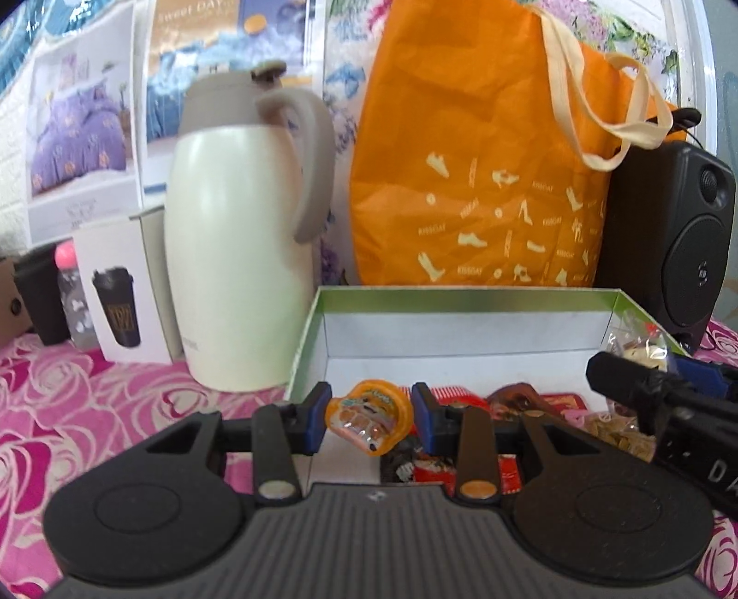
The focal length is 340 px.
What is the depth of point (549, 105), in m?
0.239
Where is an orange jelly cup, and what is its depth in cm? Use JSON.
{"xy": [369, 417], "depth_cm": 13.5}
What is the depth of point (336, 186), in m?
0.320
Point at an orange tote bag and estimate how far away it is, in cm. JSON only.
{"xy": [485, 175], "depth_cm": 26.6}
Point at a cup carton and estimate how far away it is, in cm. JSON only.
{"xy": [120, 300], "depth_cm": 25.6}
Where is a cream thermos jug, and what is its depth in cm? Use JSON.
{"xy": [235, 258], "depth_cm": 23.0}
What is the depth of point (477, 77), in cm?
21.8
